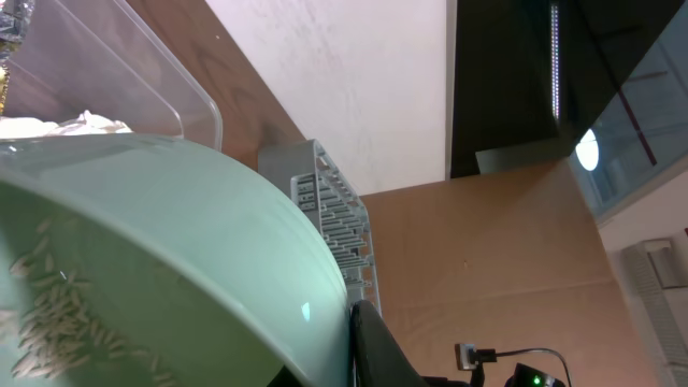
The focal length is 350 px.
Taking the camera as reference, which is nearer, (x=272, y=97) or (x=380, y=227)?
(x=272, y=97)

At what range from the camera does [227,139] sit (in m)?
0.506

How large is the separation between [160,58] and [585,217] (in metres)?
1.206

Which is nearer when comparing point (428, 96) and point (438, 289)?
point (428, 96)

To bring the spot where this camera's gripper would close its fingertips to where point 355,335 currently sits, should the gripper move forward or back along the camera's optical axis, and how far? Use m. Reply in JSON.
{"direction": "back", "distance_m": 0.019}

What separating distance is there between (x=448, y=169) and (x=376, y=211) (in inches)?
11.31

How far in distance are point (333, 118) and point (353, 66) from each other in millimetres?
170

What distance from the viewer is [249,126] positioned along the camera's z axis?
58.5 centimetres

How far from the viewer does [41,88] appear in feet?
0.823

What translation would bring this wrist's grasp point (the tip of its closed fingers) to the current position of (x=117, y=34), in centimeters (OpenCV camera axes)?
(-15.1, -13.9, 13.2)

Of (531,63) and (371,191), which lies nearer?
(531,63)

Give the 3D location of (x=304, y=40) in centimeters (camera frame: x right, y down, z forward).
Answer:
(-7.4, -26.5, 60.0)

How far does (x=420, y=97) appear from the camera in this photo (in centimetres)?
78.6

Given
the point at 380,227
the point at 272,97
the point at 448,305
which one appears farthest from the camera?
the point at 380,227

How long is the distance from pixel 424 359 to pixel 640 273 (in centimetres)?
207.5

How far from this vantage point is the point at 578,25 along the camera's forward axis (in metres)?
0.658

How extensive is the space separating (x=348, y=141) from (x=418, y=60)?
302mm

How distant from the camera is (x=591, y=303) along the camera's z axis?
990 millimetres

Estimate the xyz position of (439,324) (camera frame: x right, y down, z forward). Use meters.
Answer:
(0.283, 0.401, 1.075)

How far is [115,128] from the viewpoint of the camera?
0.266m

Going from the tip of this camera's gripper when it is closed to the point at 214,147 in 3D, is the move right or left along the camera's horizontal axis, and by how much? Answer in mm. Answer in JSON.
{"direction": "left", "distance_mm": 109}

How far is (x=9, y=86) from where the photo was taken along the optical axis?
0.231 metres

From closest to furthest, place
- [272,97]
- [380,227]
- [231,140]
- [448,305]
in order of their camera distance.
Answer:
[231,140] → [272,97] → [448,305] → [380,227]

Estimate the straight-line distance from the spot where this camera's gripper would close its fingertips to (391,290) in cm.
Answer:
109.6

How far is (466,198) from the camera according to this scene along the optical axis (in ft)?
3.874

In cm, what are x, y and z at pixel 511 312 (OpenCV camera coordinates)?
(48.7, 35.2, 103.4)

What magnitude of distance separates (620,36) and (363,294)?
2.618ft
